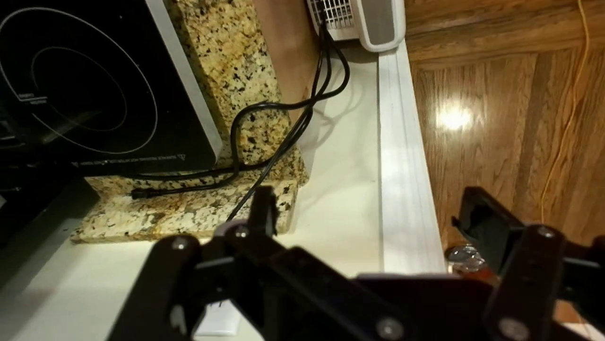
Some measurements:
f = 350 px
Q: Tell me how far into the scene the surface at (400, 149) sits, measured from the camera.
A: ~59.7 cm.
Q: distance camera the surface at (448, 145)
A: ~160.4 cm.
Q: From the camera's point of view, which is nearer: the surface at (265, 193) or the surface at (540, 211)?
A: The surface at (265, 193).
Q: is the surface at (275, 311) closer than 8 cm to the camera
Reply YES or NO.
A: NO.
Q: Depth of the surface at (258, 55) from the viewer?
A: ~45.2 cm.
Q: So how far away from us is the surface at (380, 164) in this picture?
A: ~59.5 cm.
